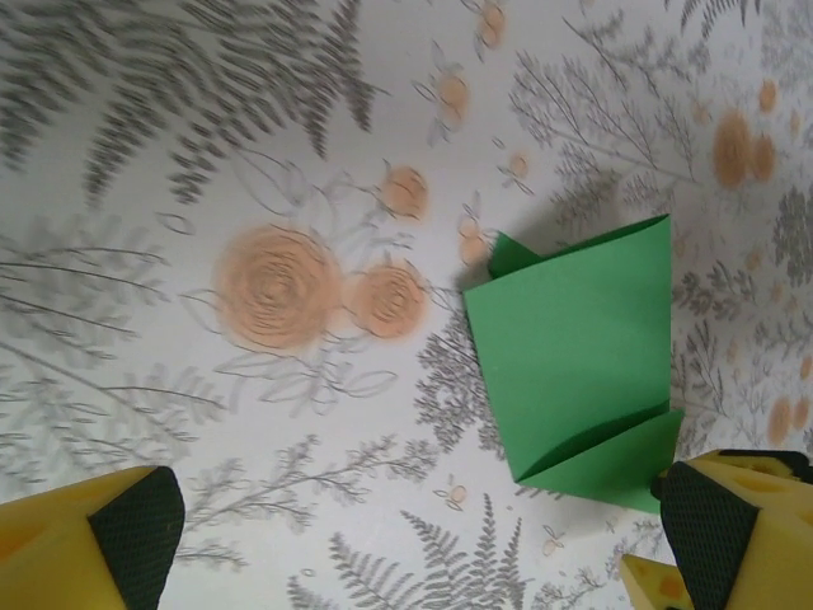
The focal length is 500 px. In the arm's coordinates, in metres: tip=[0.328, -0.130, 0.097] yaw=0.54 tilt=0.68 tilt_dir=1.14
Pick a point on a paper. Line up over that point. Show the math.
Paper: pixel (578, 345)
Going straight down, the gripper lands at: (278, 394)
Offset right in the image ≈ 0.135 m
Offset up in the image ≈ 0.003 m
Image right, in the arm's axes = (cos(yaw), sin(yaw)) = (cos(0.54), sin(0.54)) = (0.858, 0.514)
Image up, in the arm's axes = (-sin(yaw), cos(yaw)) = (-0.514, 0.858)
Move = offset right × image right + offset up × image up = 0.135 × (0.858, 0.514) + 0.003 × (-0.514, 0.858) = (0.114, 0.072) m
New position = tip + move = (0.328, -0.130) + (0.114, 0.072) = (0.442, -0.058) m
Length of the move = √(0.114² + 0.072²) = 0.135 m
Lined up already (within 0.02 m)? 0.135 ≥ 0.02, so no
